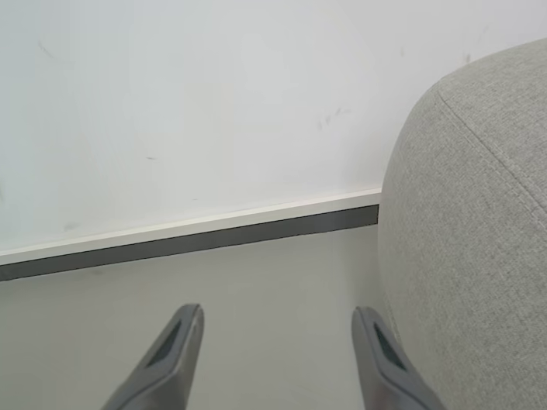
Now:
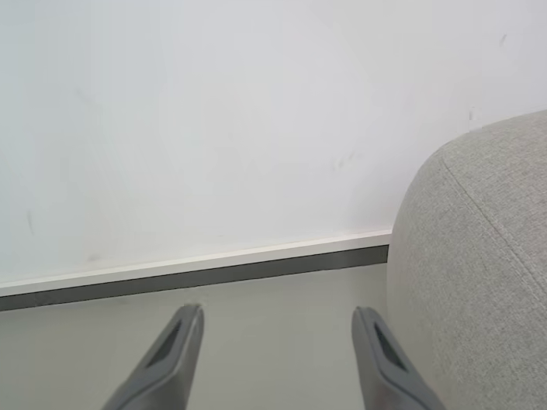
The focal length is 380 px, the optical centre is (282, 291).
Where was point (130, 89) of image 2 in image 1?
[94, 33]
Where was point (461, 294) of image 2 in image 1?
[459, 239]
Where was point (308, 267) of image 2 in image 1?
[296, 231]
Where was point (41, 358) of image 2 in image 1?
[19, 332]
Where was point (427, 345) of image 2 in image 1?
[421, 300]
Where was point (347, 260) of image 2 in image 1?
[338, 222]
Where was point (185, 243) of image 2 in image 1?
[164, 207]
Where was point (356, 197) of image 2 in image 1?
[346, 152]
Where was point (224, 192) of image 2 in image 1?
[204, 149]
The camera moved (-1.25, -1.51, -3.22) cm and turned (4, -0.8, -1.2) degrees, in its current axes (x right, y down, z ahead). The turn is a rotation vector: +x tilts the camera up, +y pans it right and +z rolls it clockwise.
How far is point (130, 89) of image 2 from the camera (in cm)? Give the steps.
Match in image 1: (94, 33)
Lens distortion: too large to triangulate
Depth ≈ 54.1 cm
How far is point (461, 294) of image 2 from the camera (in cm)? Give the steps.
Match in image 1: (459, 239)
Lens distortion: small
Without the rotation = (459, 239) rotated by (-4, 0.8, 1.2) degrees = (465, 269)
Shift in y = 269 - 294 = -25 px
Pixels from centre = 269 - 291 = -22 px
Depth = (focal length · move down - pixels from centre · move ahead) / shift = (380 · (-1.51) - (-22) · (-3.22)) / (-25) = (-573.8 - 70.84) / (-25) = -644.64 / (-25) = 25.8 cm
